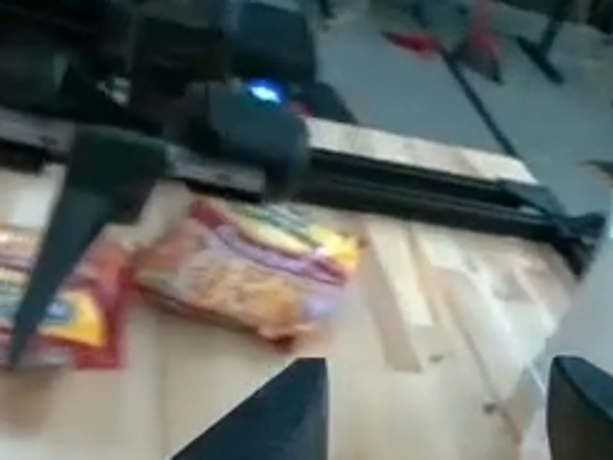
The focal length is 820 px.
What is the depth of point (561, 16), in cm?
505.7
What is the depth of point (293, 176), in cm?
28.6
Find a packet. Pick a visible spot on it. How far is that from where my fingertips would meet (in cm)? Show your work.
Where the fingertips would meet: at (463, 408), depth ≈ 10.9 cm
Packet: at (248, 266), depth ≈ 49.7 cm
Forward = object depth - fingertip depth = 49.7 - 10.9 = 38.8 cm
Right of the fingertips ≈ -9.2 cm
Down from the fingertips ≈ -2.0 cm
Total distance = sqrt(forward^2 + right^2 + down^2) = sqrt(38.8^2 + (-9.2)^2 + (-2.0)^2) = 39.9 cm
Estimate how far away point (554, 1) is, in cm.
497.9
